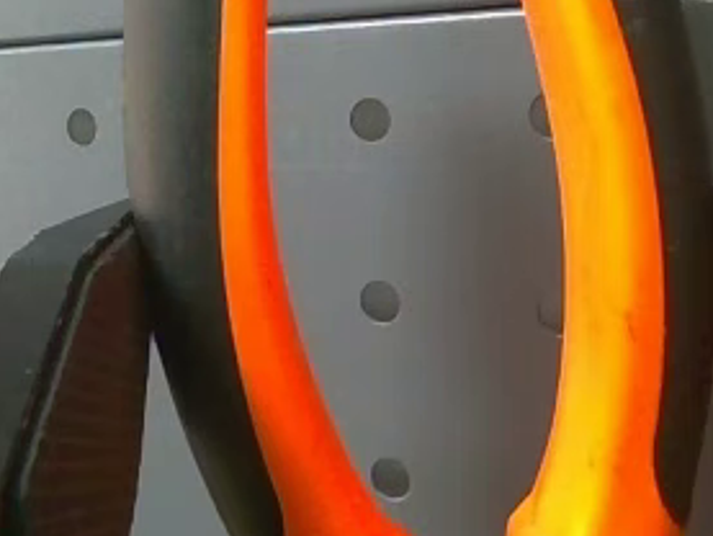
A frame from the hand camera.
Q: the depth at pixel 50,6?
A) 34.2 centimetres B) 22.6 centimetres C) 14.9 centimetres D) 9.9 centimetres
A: C
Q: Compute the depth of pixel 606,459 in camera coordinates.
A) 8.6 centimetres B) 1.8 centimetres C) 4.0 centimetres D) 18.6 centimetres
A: A
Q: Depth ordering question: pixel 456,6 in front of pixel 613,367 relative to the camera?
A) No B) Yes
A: A
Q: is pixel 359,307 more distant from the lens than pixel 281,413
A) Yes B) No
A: A
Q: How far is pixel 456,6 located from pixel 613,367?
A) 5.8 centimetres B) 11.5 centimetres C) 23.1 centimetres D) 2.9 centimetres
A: A
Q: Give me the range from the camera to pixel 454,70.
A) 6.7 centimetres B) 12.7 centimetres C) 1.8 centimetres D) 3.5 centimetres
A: B
